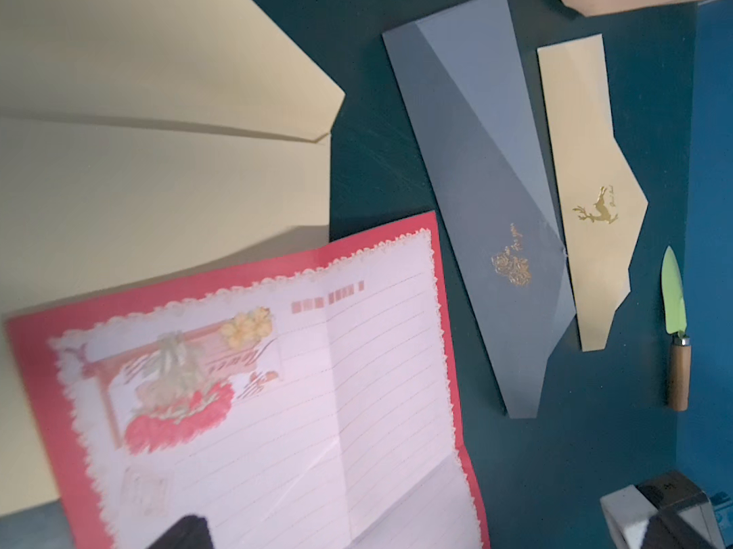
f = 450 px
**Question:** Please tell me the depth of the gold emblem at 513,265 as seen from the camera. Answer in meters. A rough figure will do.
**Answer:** 0.23

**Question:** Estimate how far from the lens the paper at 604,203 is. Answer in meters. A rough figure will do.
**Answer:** 0.32

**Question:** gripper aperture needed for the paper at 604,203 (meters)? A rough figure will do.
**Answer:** 0.05

